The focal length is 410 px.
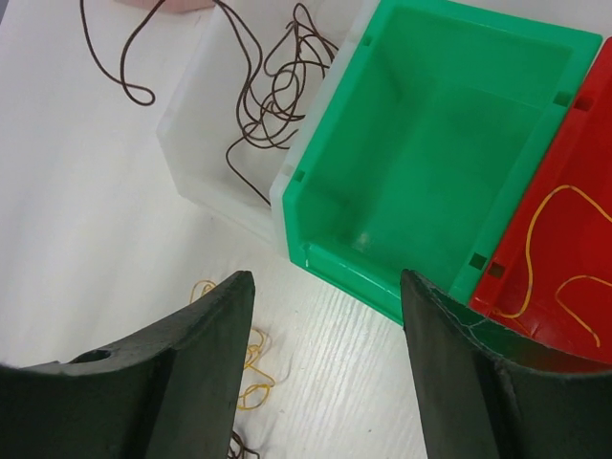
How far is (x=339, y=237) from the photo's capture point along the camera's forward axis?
1.006 feet

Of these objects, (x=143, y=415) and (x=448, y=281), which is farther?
(x=448, y=281)

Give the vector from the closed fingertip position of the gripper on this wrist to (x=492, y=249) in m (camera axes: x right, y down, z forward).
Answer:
(0.085, -0.008, 0.047)

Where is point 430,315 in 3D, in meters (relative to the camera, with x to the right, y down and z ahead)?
(0.032, 0.022, 0.103)

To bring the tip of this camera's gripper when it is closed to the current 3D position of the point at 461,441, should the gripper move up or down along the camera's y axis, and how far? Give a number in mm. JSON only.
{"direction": "down", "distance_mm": 24}

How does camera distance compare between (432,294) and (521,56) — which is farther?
(521,56)

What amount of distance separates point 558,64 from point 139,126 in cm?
37.2

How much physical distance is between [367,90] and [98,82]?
1.134 feet

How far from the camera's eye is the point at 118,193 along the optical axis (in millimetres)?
426

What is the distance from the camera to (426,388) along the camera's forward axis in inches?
4.21

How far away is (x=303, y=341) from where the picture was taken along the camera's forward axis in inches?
12.48

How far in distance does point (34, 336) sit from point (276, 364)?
0.960 feet

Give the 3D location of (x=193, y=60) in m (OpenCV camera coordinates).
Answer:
(-0.080, -0.121, 0.301)

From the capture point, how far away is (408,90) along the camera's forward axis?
0.293 m

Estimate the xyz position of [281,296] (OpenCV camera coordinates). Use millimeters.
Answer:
(-19, 54, 330)

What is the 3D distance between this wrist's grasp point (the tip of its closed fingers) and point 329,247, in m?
0.127

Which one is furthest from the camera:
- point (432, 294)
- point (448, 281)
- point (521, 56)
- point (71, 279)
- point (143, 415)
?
point (71, 279)

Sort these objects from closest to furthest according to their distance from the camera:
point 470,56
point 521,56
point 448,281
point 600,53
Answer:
point 600,53 < point 521,56 < point 470,56 < point 448,281

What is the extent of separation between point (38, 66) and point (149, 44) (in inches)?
6.98

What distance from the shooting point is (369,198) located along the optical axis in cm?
30.6

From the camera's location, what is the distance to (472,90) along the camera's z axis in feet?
0.920

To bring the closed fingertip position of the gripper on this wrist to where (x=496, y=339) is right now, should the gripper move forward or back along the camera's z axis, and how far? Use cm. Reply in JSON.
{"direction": "back", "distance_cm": 6.8}

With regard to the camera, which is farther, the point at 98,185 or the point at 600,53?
the point at 98,185

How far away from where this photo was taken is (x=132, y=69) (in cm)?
44.3

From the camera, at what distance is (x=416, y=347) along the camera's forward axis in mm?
121

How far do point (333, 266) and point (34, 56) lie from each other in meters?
0.488

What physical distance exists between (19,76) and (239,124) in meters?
0.357
